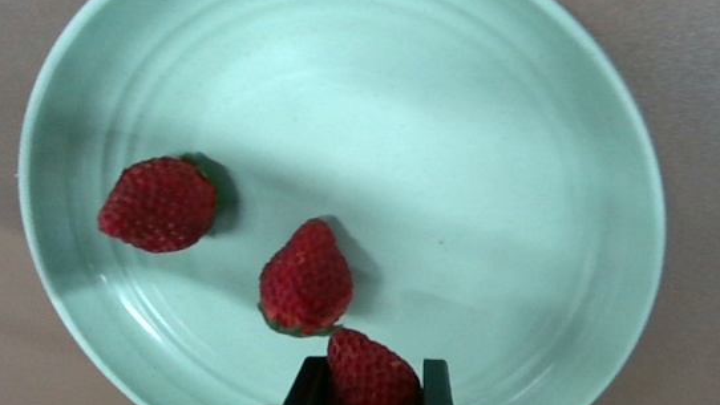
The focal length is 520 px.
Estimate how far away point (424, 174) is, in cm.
16.9
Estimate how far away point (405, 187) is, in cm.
17.2
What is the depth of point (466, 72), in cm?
15.3
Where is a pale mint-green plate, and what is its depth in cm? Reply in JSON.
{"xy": [509, 128], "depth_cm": 15.9}
